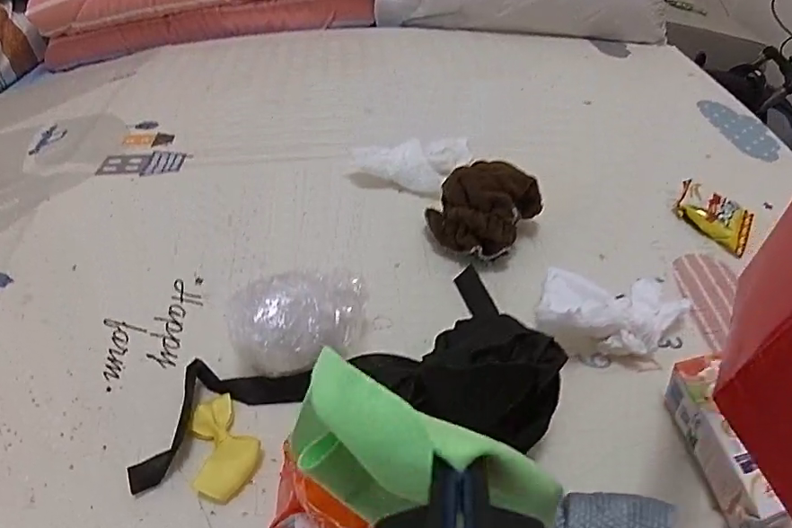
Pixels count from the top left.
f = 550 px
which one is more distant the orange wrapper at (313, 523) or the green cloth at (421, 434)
orange wrapper
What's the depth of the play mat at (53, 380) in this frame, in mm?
304
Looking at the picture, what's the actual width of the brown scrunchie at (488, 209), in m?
0.067
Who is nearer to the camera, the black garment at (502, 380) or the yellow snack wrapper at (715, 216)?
black garment
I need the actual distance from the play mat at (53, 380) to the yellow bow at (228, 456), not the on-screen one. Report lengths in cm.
15.1
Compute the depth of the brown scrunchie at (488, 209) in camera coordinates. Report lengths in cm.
40.3
